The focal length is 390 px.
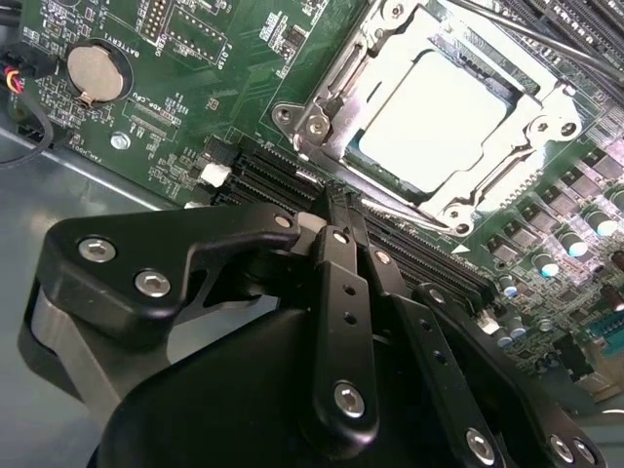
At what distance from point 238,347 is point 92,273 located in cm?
2.8

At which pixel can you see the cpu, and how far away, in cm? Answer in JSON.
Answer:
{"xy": [433, 121], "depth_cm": 14.0}

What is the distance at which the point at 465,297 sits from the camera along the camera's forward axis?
0.638 feet

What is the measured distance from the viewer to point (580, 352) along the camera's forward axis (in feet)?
0.658

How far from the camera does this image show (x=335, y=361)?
6.9cm

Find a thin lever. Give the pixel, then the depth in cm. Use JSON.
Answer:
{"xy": [397, 212], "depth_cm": 17.1}

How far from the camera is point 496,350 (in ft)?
0.336

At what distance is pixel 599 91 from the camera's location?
0.138 meters

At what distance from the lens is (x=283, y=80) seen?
0.142 m

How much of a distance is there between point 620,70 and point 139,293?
0.167 meters

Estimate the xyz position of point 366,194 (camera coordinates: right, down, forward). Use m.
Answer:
(0.024, -0.016, 0.167)

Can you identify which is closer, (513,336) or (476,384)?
(476,384)

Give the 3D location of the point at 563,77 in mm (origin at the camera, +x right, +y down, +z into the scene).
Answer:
(90, -55, 136)

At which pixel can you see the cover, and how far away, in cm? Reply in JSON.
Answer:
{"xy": [340, 107], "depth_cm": 14.1}

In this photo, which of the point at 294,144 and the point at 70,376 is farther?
the point at 294,144

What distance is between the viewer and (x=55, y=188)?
15.0 centimetres

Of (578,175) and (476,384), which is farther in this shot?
(578,175)

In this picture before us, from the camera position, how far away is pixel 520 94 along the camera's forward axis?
0.442ft

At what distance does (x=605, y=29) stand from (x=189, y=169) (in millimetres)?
159
